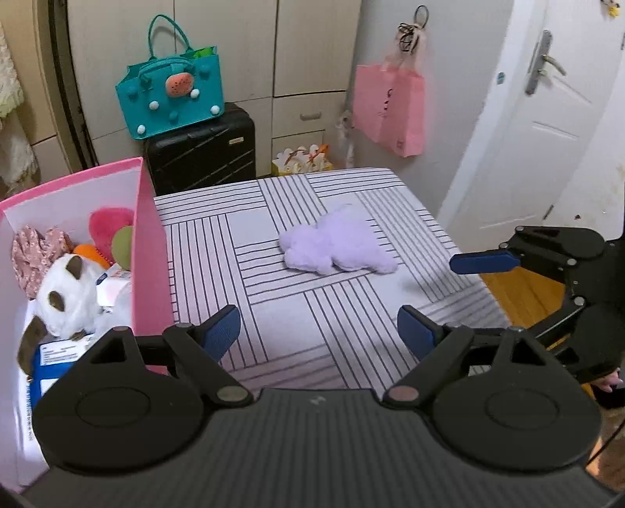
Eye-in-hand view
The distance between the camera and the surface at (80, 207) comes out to 233mm.
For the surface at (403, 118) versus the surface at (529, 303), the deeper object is the surface at (529, 303).
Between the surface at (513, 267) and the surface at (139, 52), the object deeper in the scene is the surface at (139, 52).
